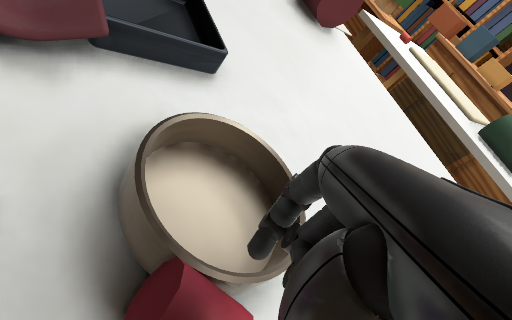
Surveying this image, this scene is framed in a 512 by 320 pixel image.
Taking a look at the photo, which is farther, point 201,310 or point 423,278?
point 201,310

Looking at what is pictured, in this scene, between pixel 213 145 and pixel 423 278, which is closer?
pixel 423 278

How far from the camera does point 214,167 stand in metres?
0.34

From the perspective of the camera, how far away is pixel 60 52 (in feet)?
1.05

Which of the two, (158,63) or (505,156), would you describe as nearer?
(158,63)

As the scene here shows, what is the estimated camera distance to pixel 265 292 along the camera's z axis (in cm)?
29.3

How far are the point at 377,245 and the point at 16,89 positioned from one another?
0.32 m

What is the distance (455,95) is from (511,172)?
515 millimetres

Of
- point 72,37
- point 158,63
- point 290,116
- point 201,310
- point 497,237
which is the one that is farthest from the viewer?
point 290,116

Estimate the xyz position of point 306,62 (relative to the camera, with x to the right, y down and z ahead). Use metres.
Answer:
(0.124, -0.239, 0.725)

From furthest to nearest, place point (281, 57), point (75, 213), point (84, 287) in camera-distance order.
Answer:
point (281, 57)
point (75, 213)
point (84, 287)

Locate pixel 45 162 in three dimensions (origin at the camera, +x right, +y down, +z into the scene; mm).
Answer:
(-175, 2, 245)

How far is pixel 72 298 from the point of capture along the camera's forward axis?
0.20 m

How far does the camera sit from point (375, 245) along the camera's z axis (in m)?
0.08

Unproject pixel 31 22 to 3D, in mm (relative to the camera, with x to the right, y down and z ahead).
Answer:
(-211, -130, 278)

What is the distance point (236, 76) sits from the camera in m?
0.50

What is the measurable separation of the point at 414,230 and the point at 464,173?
2.99 meters

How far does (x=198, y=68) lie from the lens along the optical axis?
43.5 cm

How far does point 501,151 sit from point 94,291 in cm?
179.6

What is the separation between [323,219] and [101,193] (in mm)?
195

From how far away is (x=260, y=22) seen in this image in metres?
0.70

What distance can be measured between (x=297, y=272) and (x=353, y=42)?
2.08 metres

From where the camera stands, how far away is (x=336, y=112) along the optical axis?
0.65 metres
